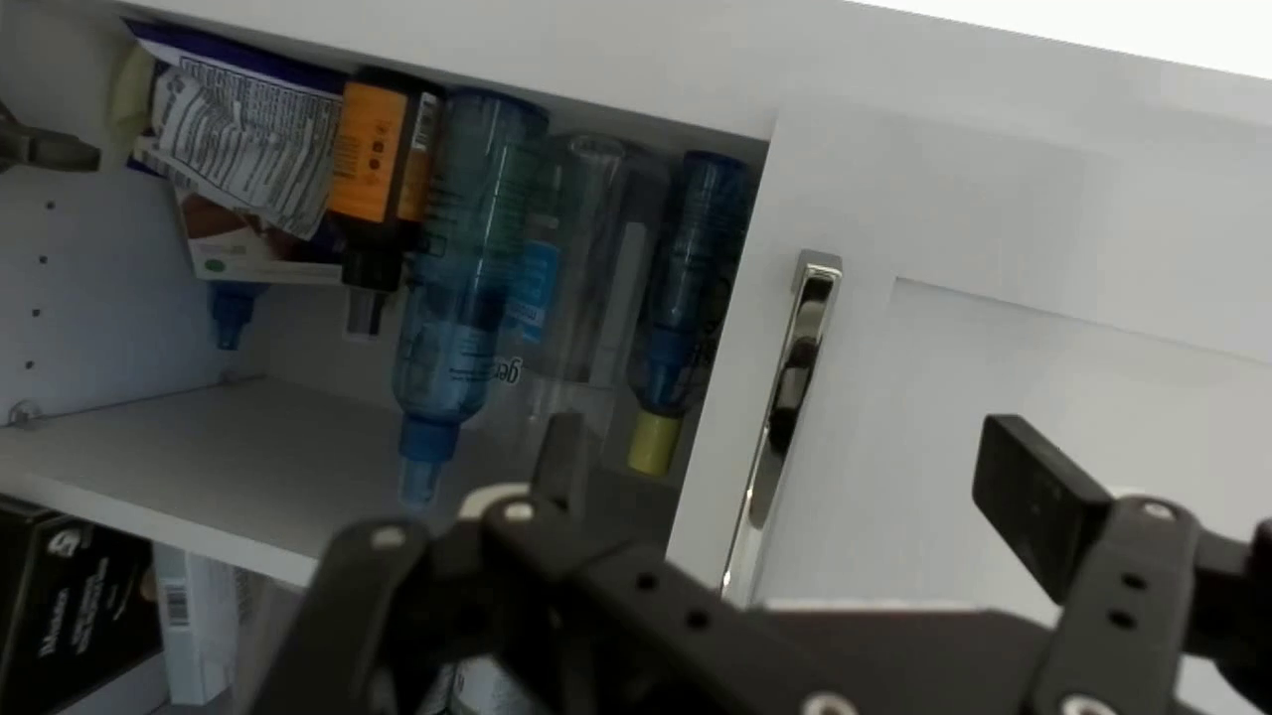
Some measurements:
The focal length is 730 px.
Query: If the shiny metal handle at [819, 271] were picked up and set down right beside the yellow cap at [656, 433], would it have moved mostly toward the camera or away from the camera?
Result: away from the camera
Query: If a radar at the camera scanned the scene, which of the yellow cap at [656, 433] or the shiny metal handle would give the longer echo delay?
Result: the yellow cap
Query: If you reflected this image in a mirror held along its bottom edge, would the reflection show the shiny metal handle to the left or right of the large blue-tinted bottle at [492, 122]?
Result: right
Query: Would it be a mistake to describe the shiny metal handle as being to the right of the large blue-tinted bottle at [492, 122] in this photo?
Result: no
Query: Going from the bottom of the image toward the top, which do you get to later: the large blue-tinted bottle at [492, 122] or the shiny metal handle?
Result: the large blue-tinted bottle
